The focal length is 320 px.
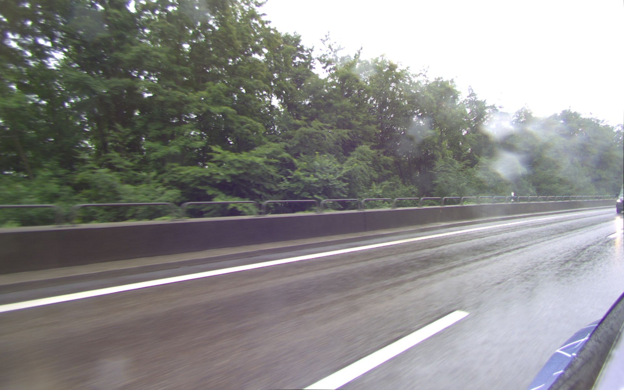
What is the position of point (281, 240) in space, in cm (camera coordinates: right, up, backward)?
(-72, -131, -890)

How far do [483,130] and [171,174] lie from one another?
42.7 metres

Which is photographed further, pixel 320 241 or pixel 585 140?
pixel 585 140

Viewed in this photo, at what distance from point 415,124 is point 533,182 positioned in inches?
648

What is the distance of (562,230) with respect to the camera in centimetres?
1280

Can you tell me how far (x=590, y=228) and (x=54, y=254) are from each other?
1845 cm

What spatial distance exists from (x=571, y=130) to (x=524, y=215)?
2067 inches

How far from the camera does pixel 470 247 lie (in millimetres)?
8764

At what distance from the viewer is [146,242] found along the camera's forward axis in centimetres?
677

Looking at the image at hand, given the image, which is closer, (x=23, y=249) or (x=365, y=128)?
(x=23, y=249)

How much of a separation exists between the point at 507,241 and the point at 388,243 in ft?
12.3

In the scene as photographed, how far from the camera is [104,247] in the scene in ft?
20.5

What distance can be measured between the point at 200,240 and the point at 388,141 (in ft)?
111

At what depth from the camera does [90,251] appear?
6116 millimetres

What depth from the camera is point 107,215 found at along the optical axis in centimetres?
1338

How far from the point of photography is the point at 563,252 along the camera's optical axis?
324 inches

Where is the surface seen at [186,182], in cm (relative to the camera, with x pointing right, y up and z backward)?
(-594, 41, -1571)

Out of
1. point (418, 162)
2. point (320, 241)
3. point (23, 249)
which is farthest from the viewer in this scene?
point (418, 162)

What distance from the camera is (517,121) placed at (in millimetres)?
47235

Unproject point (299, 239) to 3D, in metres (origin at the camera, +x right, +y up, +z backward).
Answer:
(-0.24, -1.32, -9.14)

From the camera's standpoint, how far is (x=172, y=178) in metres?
16.9

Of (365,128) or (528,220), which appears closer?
(528,220)

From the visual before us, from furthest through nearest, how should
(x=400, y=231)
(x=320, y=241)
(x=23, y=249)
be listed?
(x=400, y=231) → (x=320, y=241) → (x=23, y=249)
